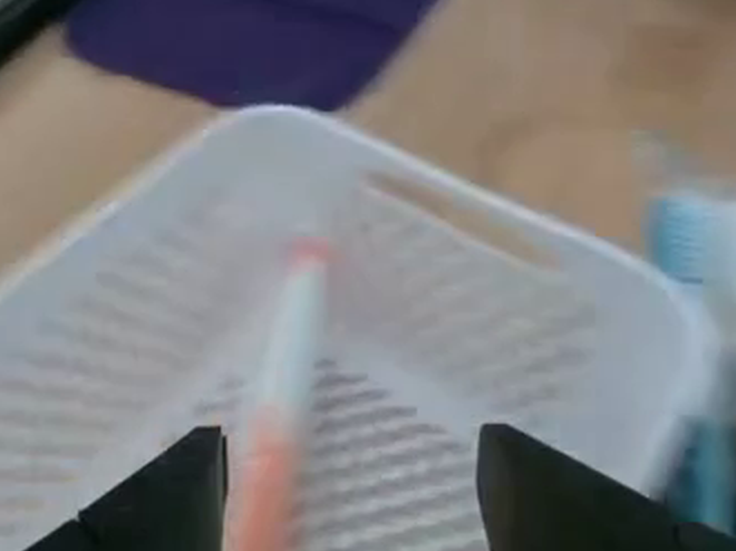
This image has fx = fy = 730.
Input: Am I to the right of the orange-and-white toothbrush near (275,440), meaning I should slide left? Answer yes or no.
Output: yes
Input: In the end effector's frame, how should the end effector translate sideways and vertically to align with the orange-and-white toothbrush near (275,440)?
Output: left by 0.5 inches and down by 2.4 inches
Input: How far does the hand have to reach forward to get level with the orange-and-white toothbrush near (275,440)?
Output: around 4.5 inches
